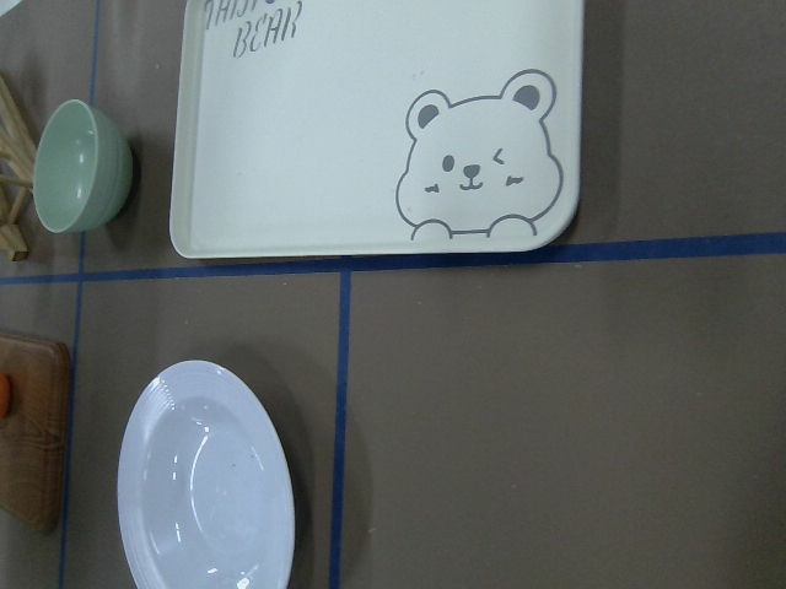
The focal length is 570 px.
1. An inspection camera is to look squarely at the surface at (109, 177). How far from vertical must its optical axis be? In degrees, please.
79°
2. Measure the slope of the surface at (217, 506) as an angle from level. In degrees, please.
2°
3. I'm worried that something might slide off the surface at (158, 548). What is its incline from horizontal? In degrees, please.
26°
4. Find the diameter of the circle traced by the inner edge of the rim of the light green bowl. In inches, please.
4.7in
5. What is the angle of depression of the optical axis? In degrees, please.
56°
